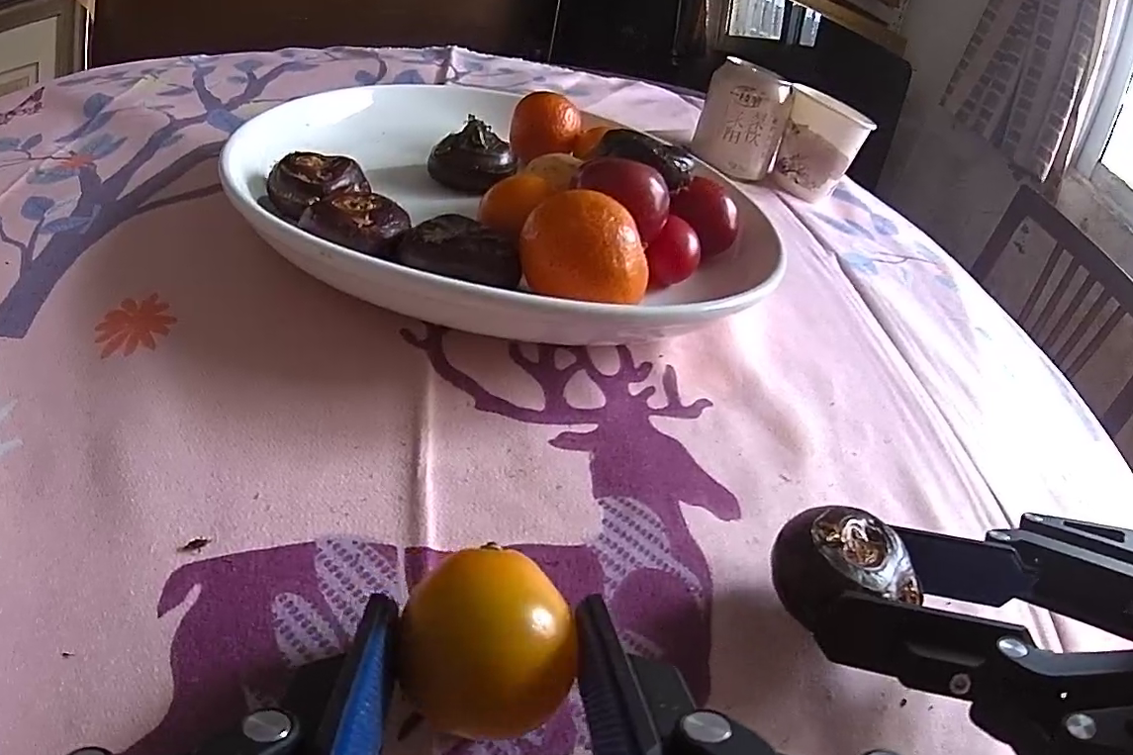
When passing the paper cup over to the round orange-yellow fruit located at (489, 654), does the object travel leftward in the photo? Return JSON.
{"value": "yes"}

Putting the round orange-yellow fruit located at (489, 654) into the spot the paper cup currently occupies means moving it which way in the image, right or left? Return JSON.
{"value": "right"}

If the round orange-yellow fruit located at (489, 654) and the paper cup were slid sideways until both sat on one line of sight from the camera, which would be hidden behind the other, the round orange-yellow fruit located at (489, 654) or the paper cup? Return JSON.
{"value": "the paper cup"}

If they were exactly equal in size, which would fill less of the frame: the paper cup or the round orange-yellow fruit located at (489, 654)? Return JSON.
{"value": "the paper cup"}

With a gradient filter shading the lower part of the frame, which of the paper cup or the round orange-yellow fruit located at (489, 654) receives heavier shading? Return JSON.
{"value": "the round orange-yellow fruit"}

